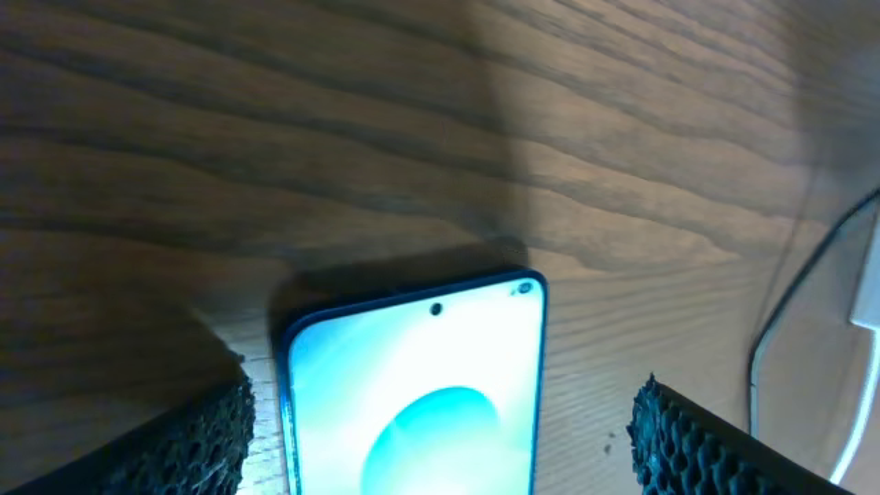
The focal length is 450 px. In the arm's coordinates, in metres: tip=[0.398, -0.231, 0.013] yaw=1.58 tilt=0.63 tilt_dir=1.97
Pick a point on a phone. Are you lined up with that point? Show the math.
Phone: pixel (410, 366)
Spot straight below the gripper: (401, 373)
Error right in the image: about 0.003 m
Error up in the image: about 0.001 m
Image right, in the arm's axes = (cos(yaw), sin(yaw)) = (cos(1.58), sin(1.58)) = (-0.009, 1.000)
Image up, in the arm's axes = (-sin(yaw), cos(yaw)) = (-1.000, -0.009)
Move = error right * image right + error up * image up = 0.003 * (-0.009, 1.000) + 0.001 * (-1.000, -0.009) = (-0.001, 0.003) m
Target = tip + move = (0.398, -0.231) + (-0.001, 0.003) = (0.397, -0.228) m
Length of the move = sqrt((-0.001)^2 + 0.003^2) = 0.003 m
Lined up (within 0.02 m)? 0.003 < 0.02, so yes
